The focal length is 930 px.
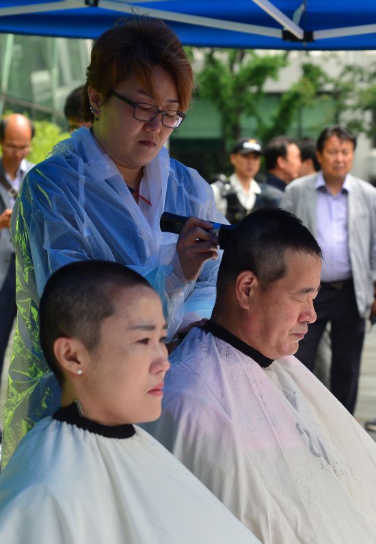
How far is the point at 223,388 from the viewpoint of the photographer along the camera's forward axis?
2510mm

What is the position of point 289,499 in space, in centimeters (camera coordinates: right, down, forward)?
(26, 59, 240)

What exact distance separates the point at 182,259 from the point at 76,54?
16943mm

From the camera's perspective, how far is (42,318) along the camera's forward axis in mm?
2104

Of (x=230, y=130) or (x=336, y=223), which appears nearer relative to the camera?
(x=336, y=223)

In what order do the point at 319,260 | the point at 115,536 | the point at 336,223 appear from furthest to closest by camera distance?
1. the point at 336,223
2. the point at 319,260
3. the point at 115,536

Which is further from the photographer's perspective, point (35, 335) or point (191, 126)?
point (191, 126)

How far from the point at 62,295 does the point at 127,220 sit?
2.50 feet

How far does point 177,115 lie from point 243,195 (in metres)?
4.44

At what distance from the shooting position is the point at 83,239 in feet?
8.63

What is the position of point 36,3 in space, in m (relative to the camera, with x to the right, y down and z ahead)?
(-0.67, -1.18, 4.09)

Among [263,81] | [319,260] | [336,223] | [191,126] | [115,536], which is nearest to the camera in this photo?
[115,536]

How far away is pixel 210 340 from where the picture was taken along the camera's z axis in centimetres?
266

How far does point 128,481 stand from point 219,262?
1.41 meters

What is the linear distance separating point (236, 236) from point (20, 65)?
13.2 m

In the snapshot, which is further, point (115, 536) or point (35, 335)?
point (35, 335)

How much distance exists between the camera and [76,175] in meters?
2.74

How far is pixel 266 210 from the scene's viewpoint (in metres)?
2.68

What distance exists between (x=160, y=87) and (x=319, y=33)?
182 centimetres

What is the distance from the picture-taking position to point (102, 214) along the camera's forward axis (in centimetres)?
274

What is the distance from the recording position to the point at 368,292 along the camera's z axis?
233 inches

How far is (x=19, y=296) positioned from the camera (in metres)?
2.81

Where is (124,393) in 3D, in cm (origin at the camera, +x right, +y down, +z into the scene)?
(-14, 26, 200)
